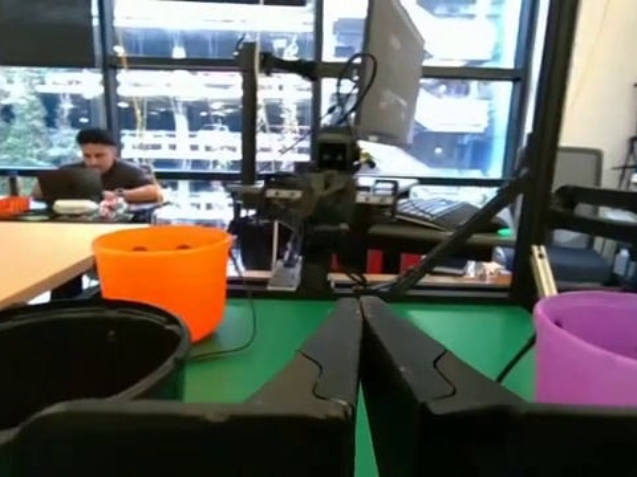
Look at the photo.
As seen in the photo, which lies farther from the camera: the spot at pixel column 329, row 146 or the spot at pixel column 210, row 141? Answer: The spot at pixel column 210, row 141
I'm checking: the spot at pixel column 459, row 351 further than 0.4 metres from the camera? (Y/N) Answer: Y
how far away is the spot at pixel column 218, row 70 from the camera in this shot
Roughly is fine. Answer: 3.15 metres
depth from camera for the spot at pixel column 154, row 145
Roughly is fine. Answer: 3.20 metres
